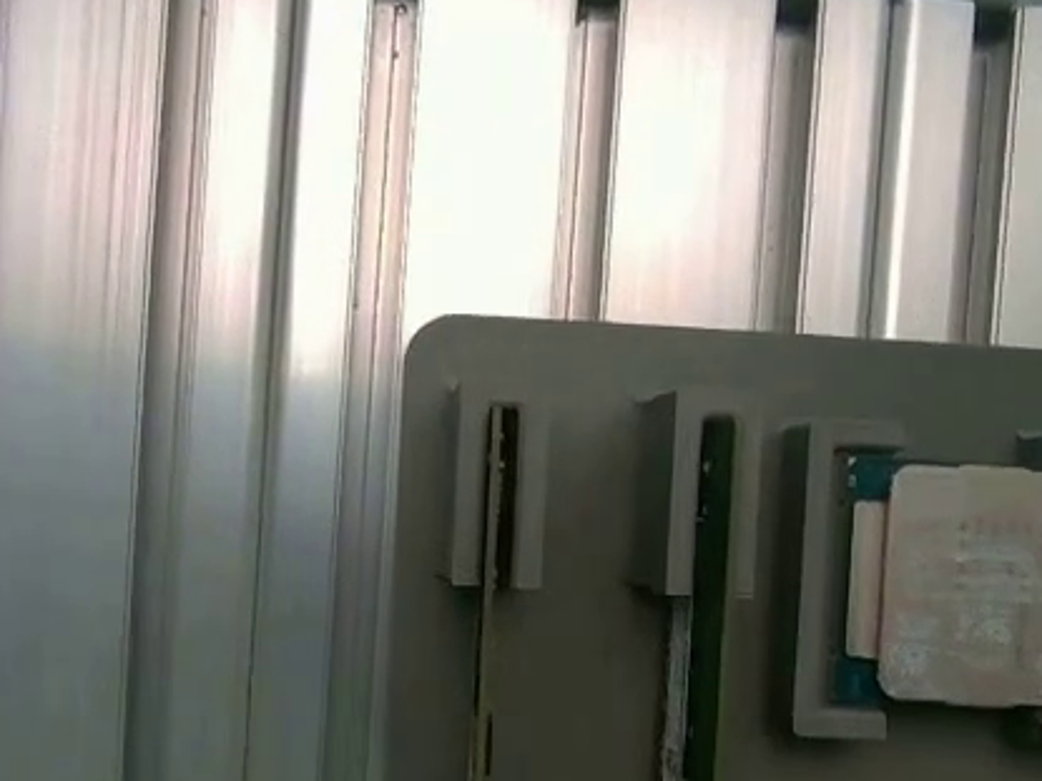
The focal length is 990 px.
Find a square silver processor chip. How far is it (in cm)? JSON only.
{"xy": [995, 566], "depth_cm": 17.6}
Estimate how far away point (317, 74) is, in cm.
19.2
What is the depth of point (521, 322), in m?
0.188
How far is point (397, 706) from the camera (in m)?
0.188
